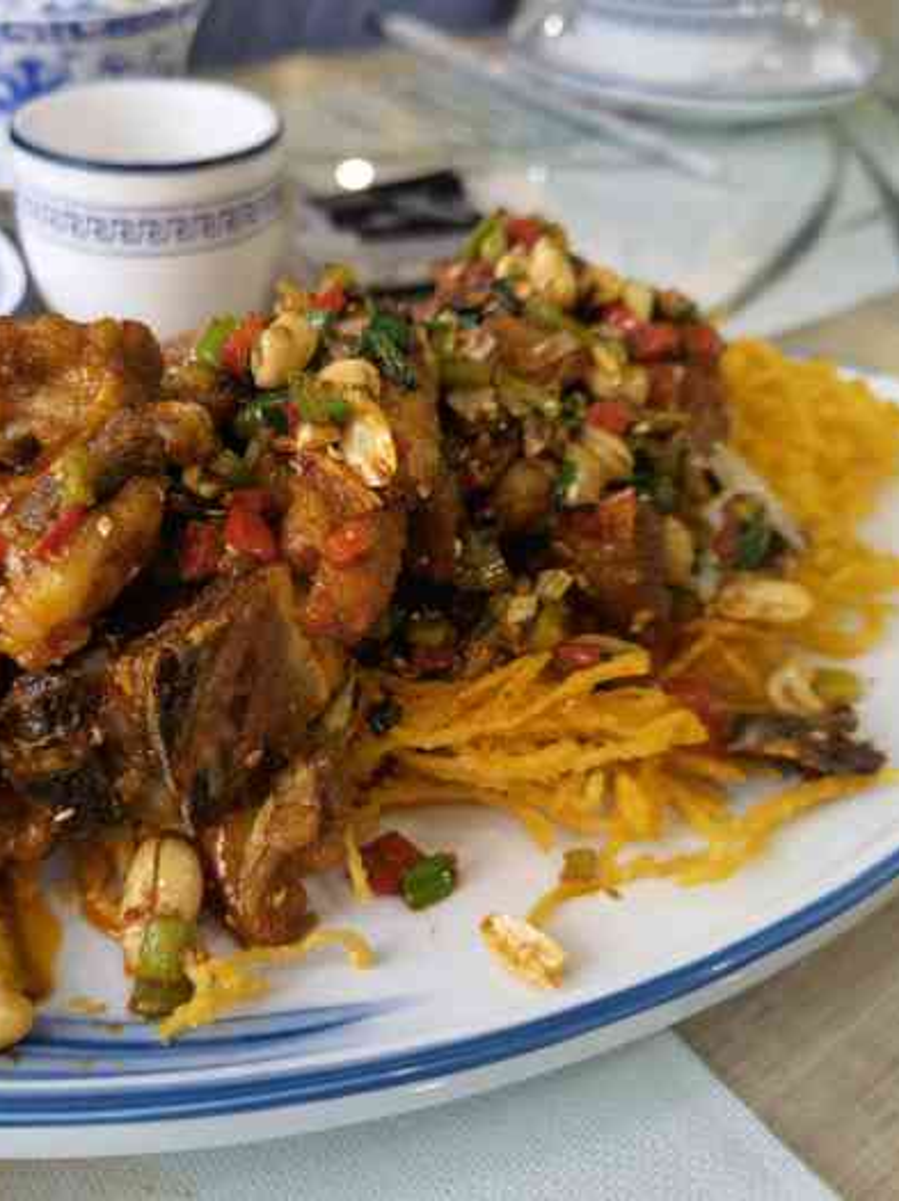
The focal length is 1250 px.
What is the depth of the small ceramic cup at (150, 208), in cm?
36.0
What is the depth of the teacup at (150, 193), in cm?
36.0
